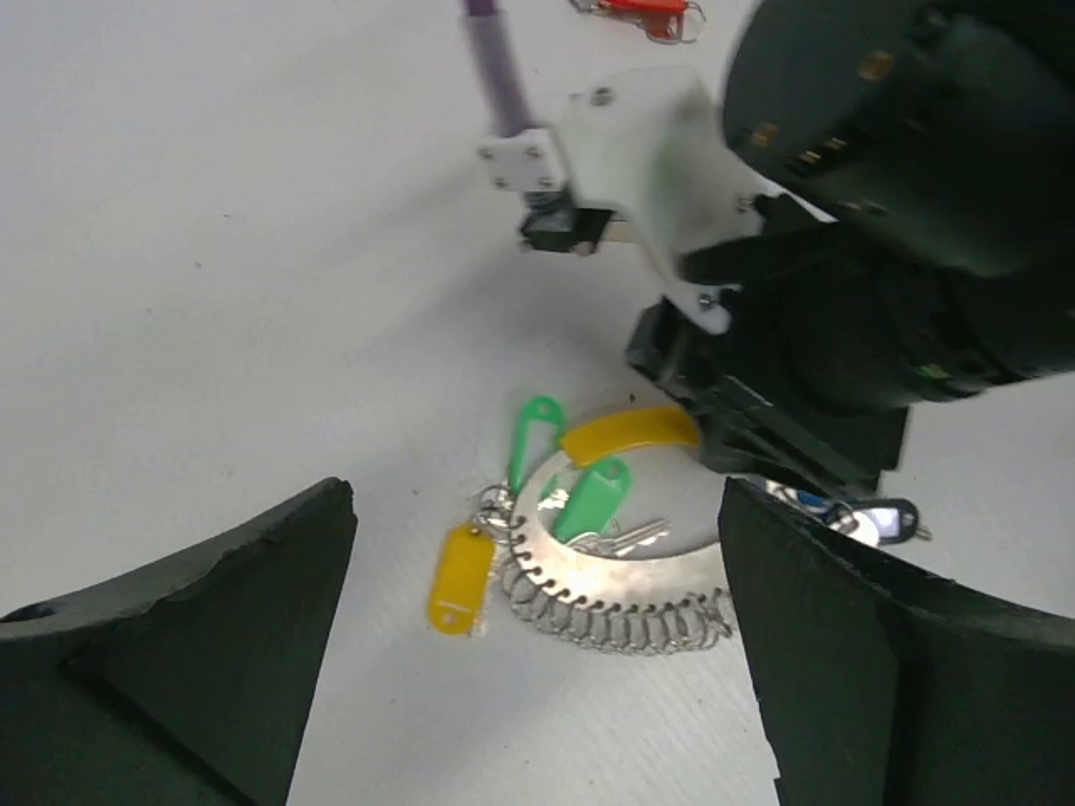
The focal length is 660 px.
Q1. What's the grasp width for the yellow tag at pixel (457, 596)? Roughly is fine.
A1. 1 inch

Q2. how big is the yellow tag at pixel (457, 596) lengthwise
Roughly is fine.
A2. 2 inches

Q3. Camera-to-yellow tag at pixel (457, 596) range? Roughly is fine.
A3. 11 inches

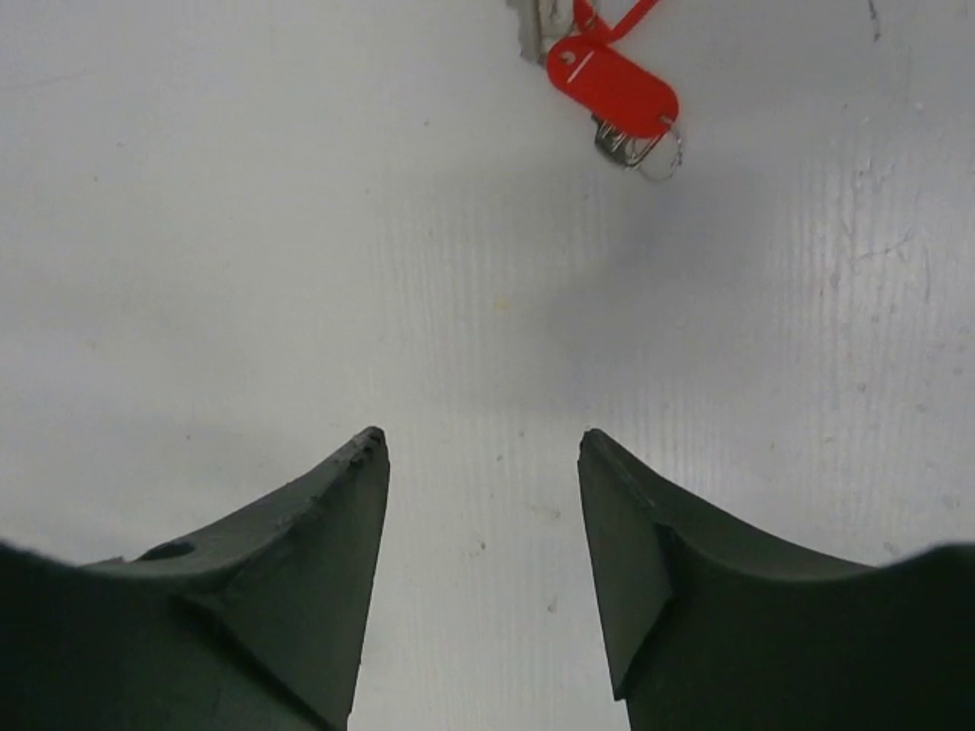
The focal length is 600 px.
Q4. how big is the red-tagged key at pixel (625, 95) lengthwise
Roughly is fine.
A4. 2 inches

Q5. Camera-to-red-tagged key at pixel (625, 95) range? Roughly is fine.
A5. 8 inches

